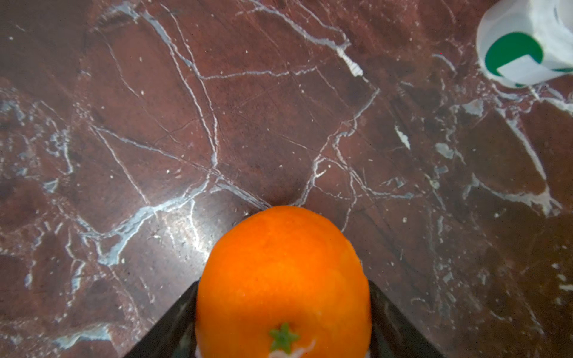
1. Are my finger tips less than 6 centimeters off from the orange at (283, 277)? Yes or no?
Yes
